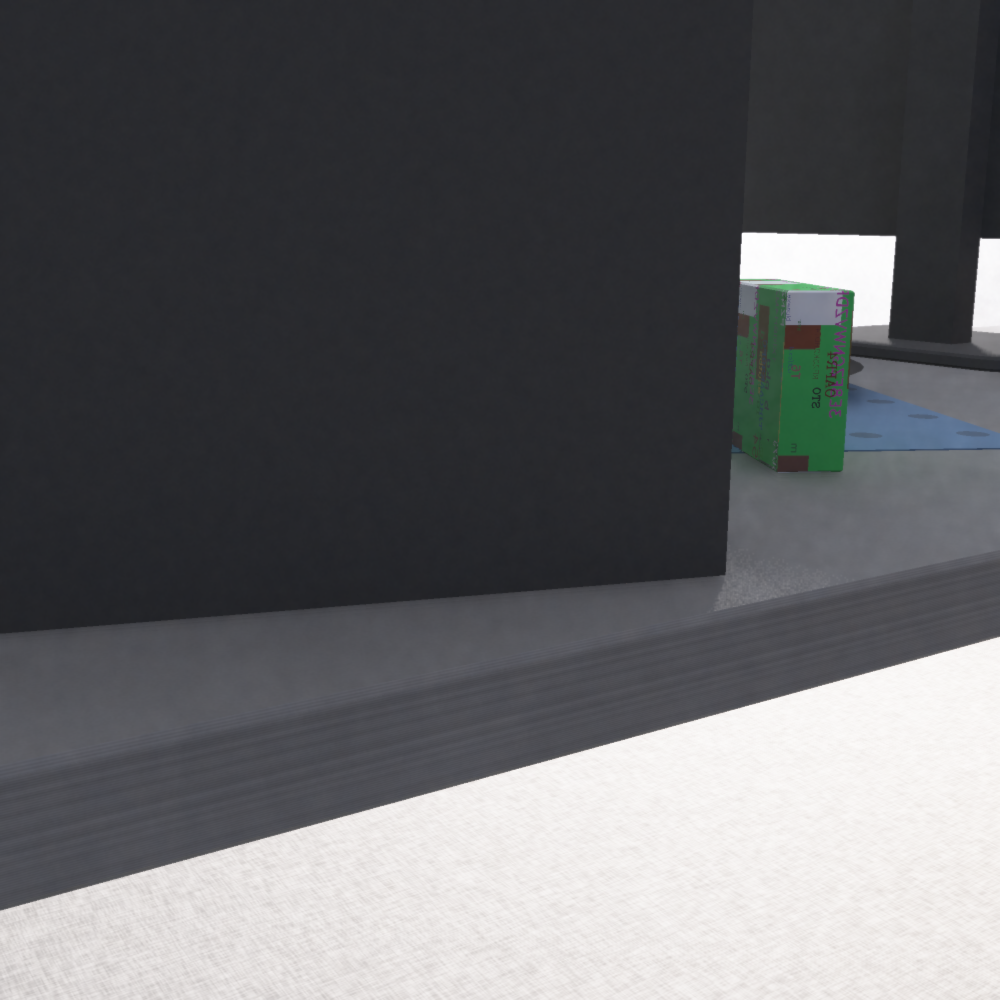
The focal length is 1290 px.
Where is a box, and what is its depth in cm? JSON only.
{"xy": [792, 374], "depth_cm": 50.4}
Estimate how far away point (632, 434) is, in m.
0.350
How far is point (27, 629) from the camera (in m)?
0.313
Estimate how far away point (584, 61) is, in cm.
32.4
